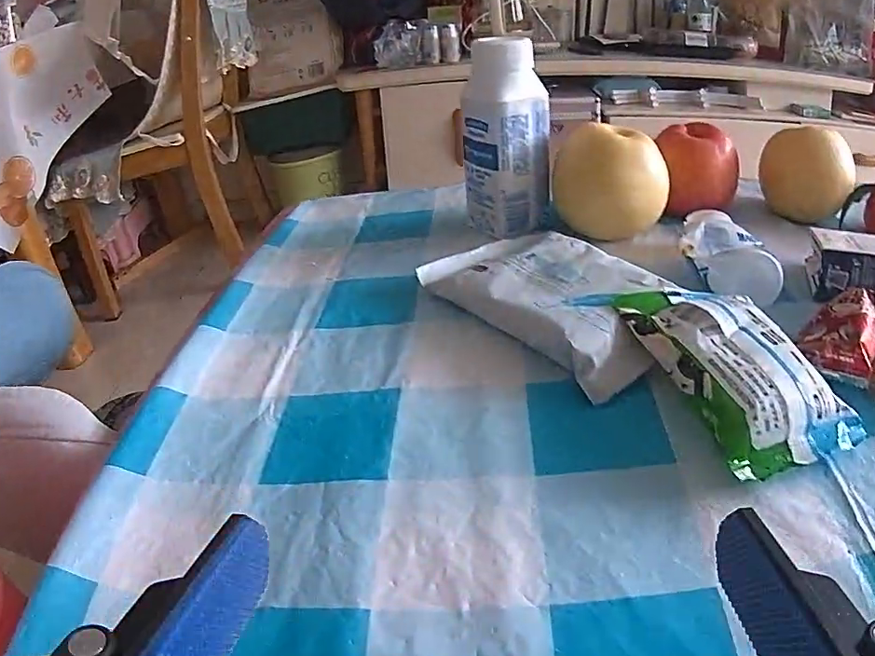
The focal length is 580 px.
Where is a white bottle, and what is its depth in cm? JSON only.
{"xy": [508, 145], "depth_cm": 34.8}
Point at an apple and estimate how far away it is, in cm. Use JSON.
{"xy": [699, 164], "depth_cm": 37.3}
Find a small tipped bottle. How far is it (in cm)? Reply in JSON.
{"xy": [731, 257], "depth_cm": 29.0}
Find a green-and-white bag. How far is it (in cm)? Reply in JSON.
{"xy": [736, 378], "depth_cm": 21.0}
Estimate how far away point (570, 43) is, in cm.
142.1
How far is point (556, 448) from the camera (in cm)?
22.5
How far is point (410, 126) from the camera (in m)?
1.310
